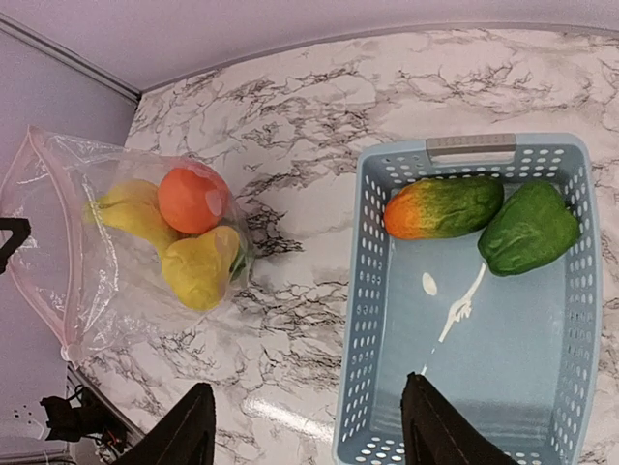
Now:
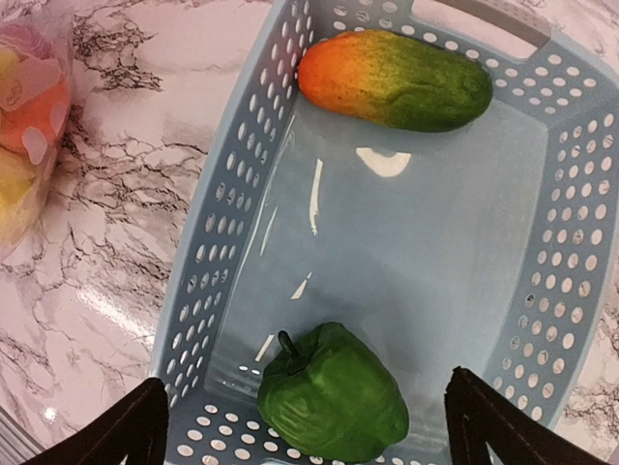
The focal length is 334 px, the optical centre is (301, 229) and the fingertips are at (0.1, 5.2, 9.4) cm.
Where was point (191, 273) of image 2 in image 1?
[352, 354]
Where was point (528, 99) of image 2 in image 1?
[532, 175]
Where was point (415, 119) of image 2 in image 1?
[457, 231]
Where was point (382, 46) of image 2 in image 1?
[424, 196]
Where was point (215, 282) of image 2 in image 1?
[367, 358]
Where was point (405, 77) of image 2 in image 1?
[441, 212]
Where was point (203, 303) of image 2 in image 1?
[362, 371]
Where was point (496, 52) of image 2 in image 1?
[494, 162]
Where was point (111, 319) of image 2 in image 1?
[302, 399]
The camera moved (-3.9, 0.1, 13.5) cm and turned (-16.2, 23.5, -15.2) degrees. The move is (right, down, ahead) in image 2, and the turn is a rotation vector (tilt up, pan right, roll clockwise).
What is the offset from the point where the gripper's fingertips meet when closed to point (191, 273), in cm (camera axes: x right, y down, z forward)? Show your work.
Same point in image 1: (352, 354)
Lens distortion: too large to triangulate
Estimated depth ~ 14.2 cm
Right of the camera ~ -4.9 cm
Down from the camera ~ 1.9 cm
From the fingertips = (right, down, depth) - fingertips = (-4.9, 1.9, 14.2) - (0.1, 5.2, 9.4) = (-5.0, -3.3, 4.8) cm
Between the fingers? no
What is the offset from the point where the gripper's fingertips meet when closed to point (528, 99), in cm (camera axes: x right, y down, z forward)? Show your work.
Same point in image 1: (532, 175)
Lens distortion: noticeable, but triangulation still works here
Corrected for the turn = (532, 175) rotated by (16.2, -23.5, 15.2) degrees = (392, 130)
Parallax in x = 392 - 528 = -136 px
Pixels from centre = 392 - 301 = 91 px
Depth = (focal length * move right - pixels from centre * move ahead) / parallax = (334 * (-3.9) - 91 * 13.5) / (-136) = (-1302.6 - 1228.5) / (-136) = -2531.1 / (-136) = 18.6 cm
Right of the camera ~ 16.1 cm
Down from the camera ~ -9.2 cm
From the fingertips = (right, down, depth) - fingertips = (16.1, -9.2, 18.6) - (0.1, 5.2, 9.4) = (16.0, -14.4, 9.2) cm
Between the fingers? no
